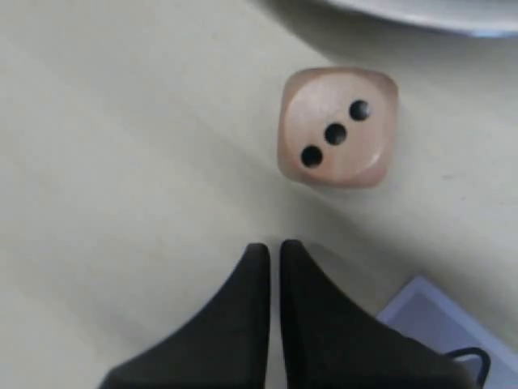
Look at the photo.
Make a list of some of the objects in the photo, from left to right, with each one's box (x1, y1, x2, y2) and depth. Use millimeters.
wooden die: [278, 68, 398, 187]; 104 mm
purple plastic card: [378, 276, 518, 389]; 128 mm

